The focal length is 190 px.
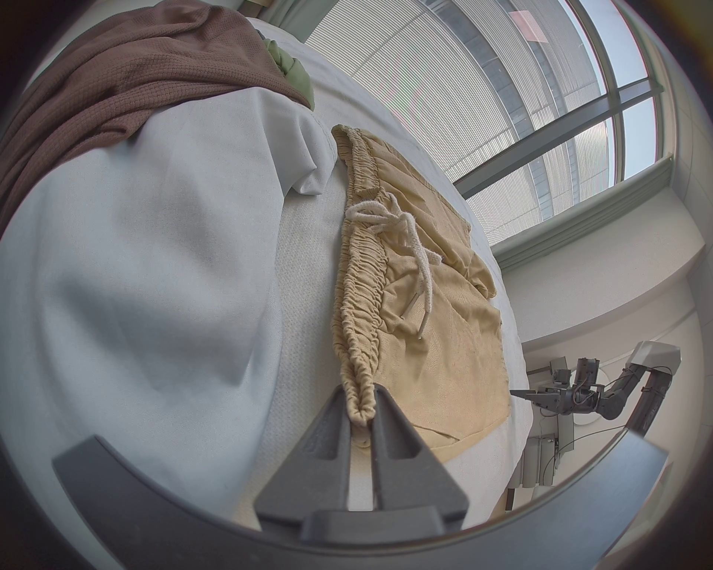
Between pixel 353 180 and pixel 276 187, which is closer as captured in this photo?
pixel 276 187

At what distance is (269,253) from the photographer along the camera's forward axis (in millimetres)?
79

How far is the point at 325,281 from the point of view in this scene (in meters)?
0.125

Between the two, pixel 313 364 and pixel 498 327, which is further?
pixel 498 327

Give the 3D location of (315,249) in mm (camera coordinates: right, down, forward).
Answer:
(-27, -25, 128)

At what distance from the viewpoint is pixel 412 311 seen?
133 mm

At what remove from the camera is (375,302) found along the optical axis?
11.2 cm

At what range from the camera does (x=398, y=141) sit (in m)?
0.437

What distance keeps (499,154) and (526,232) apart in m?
0.740

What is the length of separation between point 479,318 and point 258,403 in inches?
12.99

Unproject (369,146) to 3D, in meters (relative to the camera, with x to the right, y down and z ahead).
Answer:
(0.017, -0.171, 0.202)

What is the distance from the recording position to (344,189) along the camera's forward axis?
17.7 cm

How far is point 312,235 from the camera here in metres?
0.131

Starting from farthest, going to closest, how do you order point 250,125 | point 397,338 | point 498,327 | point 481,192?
1. point 481,192
2. point 498,327
3. point 397,338
4. point 250,125

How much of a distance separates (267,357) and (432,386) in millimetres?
140

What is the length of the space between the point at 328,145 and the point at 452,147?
1.393 meters

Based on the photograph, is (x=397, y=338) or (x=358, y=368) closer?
(x=358, y=368)

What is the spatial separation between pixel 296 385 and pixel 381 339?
0.171 feet

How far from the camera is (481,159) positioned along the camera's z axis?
1.059m

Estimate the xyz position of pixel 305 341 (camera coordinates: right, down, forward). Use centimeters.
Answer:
(-2.8, 3.1, 10.3)

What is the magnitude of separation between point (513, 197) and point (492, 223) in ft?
0.984

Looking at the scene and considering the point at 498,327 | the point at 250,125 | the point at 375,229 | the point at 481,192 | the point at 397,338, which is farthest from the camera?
the point at 481,192

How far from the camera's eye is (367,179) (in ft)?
0.583
